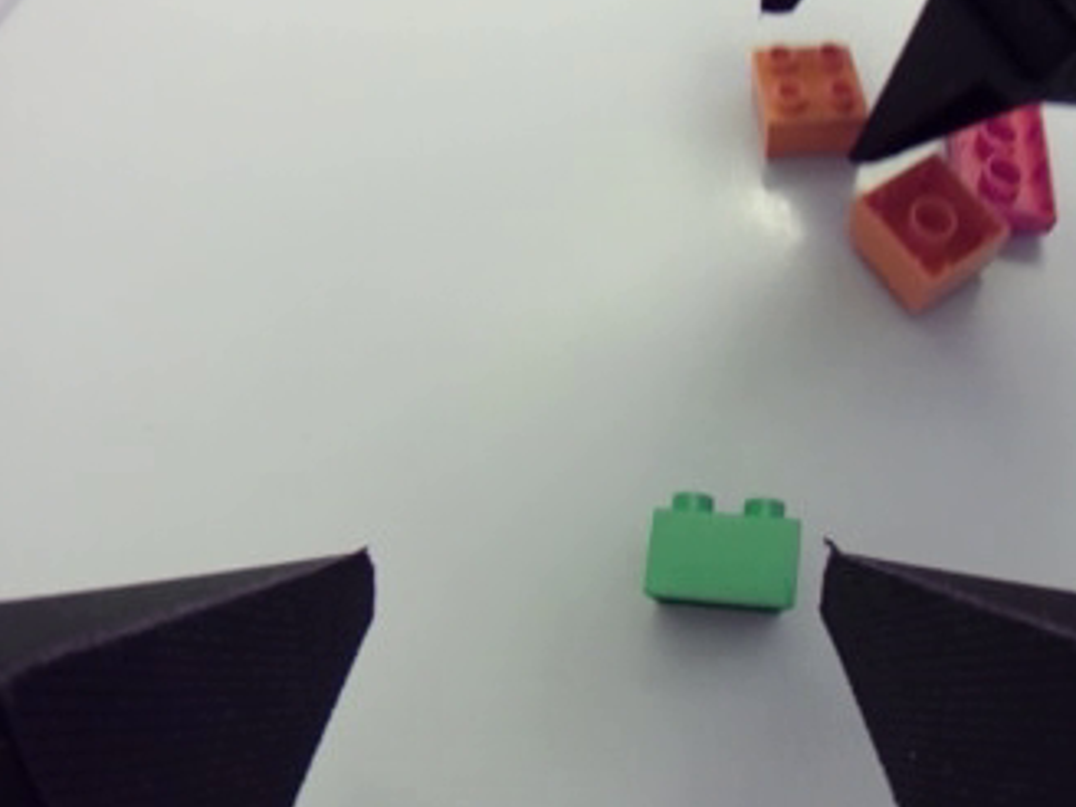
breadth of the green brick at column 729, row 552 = 1.9 cm
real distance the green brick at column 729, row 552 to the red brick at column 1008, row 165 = 14.6 cm
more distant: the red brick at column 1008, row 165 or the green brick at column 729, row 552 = the red brick
